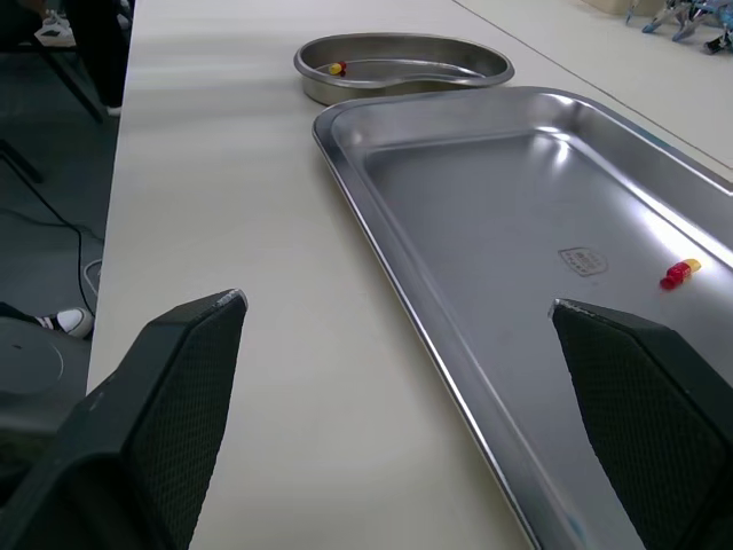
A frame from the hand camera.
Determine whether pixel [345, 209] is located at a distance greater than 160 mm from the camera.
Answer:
yes
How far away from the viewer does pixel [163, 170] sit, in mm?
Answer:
265 mm
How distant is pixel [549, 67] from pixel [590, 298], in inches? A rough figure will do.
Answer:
13 in
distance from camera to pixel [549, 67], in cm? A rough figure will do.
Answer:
43 cm
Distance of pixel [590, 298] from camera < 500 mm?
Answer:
yes
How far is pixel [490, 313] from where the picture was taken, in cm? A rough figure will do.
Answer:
20 cm
